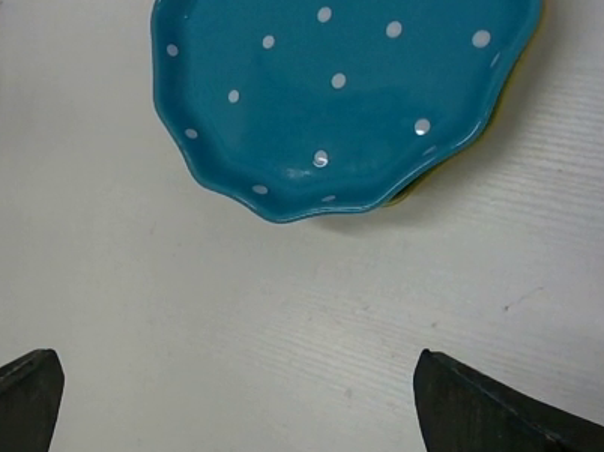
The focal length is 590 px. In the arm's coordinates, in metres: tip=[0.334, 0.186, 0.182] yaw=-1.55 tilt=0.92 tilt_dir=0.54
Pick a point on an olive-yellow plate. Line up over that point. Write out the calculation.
Olive-yellow plate: at (404, 195)
Going straight down, the gripper lands at: (435, 290)
Offset right in the image ≈ -0.007 m
Offset up in the image ≈ 0.046 m
Image right, in the arm's axes = (cos(yaw), sin(yaw)) = (cos(-1.55), sin(-1.55)) = (0.021, -1.000)
Image up, in the arm's axes = (-sin(yaw), cos(yaw)) = (1.000, 0.021)
Move = offset right · image right + offset up · image up = -0.007 · (0.021, -1.000) + 0.046 · (1.000, 0.021) = (0.046, 0.008) m
Goal = tip + move = (0.334, 0.186) + (0.046, 0.008) = (0.380, 0.194) m
Length of the move = √(0.046² + 0.008²) = 0.047 m
Lined up before the move (within 0.02 m)? 0.047 ≥ 0.02, so no
